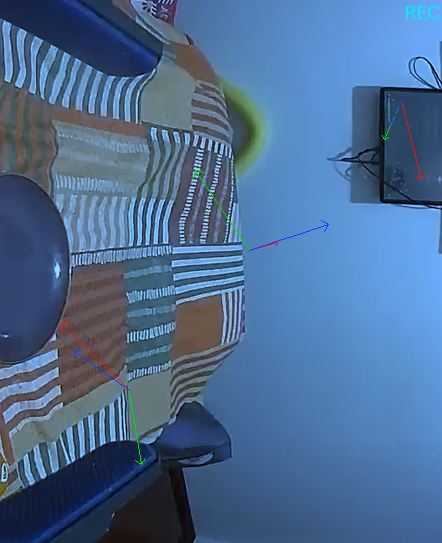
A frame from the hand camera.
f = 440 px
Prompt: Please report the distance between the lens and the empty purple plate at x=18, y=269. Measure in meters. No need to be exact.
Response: Approximately 0.4m

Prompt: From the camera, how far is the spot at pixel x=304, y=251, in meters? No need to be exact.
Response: Approximately 1.6m

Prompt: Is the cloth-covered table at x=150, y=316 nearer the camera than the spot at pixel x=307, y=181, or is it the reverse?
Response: The cloth-covered table at x=150, y=316

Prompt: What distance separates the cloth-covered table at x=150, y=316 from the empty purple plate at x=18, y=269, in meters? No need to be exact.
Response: Approximately 0.3m

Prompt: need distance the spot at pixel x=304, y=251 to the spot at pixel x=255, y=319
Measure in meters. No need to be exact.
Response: Approximately 0.3m

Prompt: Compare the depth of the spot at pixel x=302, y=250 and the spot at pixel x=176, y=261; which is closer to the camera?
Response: The spot at pixel x=176, y=261

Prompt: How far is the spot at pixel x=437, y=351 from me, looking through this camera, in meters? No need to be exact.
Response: Approximately 1.5m

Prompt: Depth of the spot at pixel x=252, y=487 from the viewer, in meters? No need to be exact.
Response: Approximately 1.9m

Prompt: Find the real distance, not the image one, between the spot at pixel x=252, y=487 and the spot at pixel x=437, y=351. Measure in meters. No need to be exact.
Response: Approximately 1.1m

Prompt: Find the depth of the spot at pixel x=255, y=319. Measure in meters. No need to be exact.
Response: Approximately 1.7m

